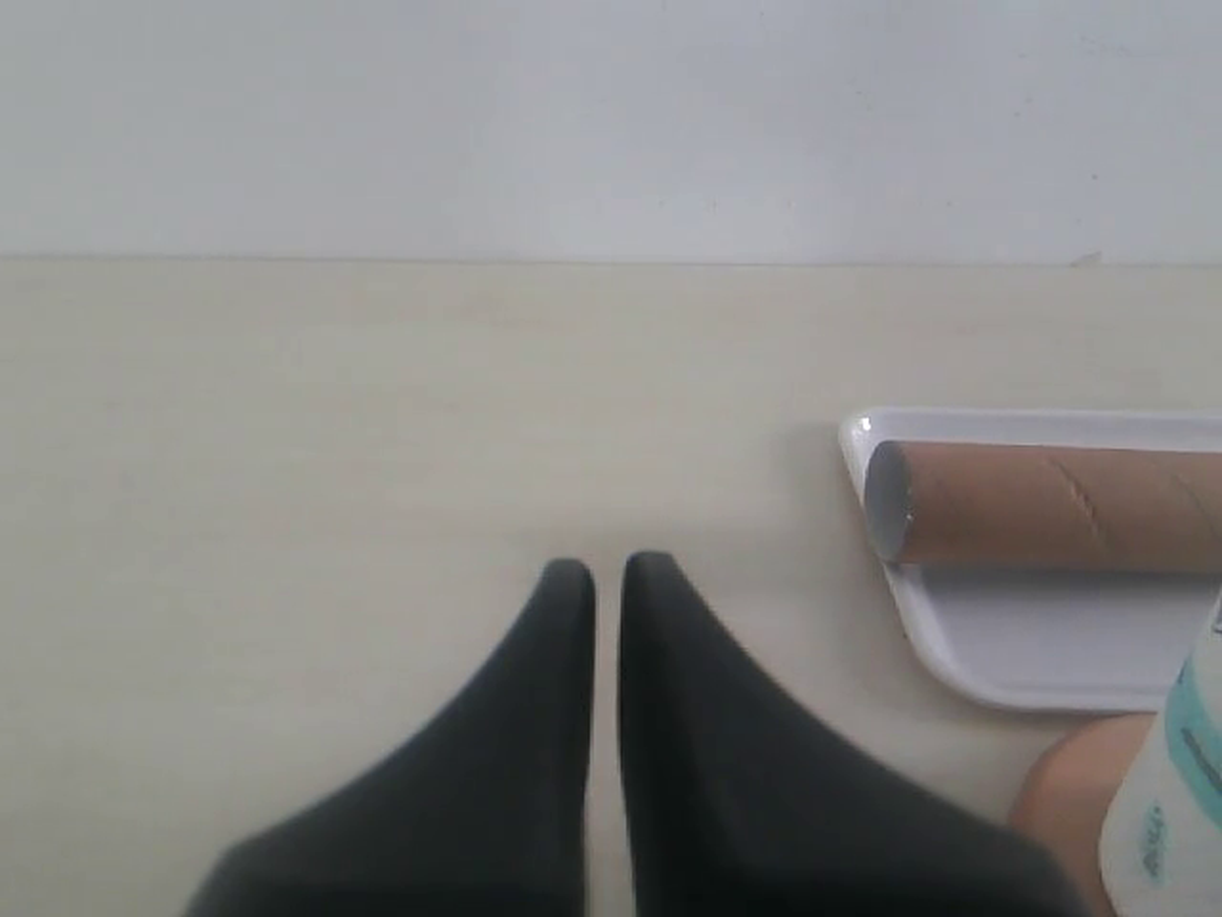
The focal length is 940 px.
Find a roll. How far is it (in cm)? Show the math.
Pixel: (1058, 507)
Opposite edges: (1041, 566), (1045, 446)
Span in the image = sqrt((1045 - 1041)**2 + (566 - 446)**2) = 120 px
Actual span ~ 4.9 cm
Depth = focal length * actual span / span in the image = 940 * 4.9 / 120 = 38.4 cm
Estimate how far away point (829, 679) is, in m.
0.35
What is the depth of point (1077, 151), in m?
0.64
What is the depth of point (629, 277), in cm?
66.4
